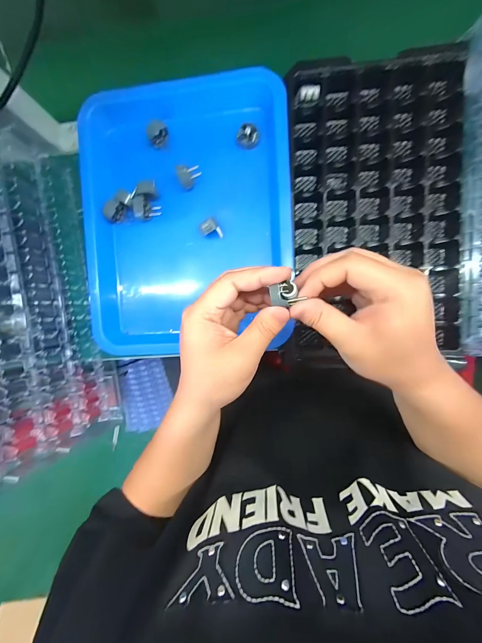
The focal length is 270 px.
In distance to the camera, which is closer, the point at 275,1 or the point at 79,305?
the point at 79,305

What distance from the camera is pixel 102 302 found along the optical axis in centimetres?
35.7

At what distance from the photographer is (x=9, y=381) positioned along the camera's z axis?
0.865 ft

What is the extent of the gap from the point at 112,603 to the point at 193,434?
13.0 centimetres

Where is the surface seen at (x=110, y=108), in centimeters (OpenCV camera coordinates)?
(-16.3, -26.6, 33.6)

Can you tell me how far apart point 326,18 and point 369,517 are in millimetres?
915

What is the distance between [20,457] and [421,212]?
506 millimetres

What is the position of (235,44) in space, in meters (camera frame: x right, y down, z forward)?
(-0.014, -0.684, 0.671)

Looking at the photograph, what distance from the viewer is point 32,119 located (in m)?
0.34

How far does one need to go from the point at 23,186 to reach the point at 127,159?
12.6 centimetres

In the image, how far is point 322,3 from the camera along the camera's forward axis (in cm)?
59.0

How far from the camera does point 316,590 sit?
7.24 inches

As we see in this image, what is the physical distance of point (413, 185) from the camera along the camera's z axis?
314 millimetres

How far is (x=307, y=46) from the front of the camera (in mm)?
637

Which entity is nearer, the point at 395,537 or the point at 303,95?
the point at 395,537

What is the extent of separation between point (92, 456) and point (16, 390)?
71.97 inches

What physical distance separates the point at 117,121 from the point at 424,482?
1.757 feet

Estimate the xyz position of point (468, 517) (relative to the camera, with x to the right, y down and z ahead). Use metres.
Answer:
(0.187, 0.161, 0.219)

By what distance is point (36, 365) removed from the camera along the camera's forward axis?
295 mm

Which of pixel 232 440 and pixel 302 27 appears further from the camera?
pixel 302 27

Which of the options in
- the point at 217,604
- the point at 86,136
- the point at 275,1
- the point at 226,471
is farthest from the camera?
the point at 275,1

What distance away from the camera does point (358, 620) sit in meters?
0.17

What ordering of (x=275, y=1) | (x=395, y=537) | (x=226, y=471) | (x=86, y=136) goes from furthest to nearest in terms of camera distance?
(x=275, y=1), (x=86, y=136), (x=226, y=471), (x=395, y=537)
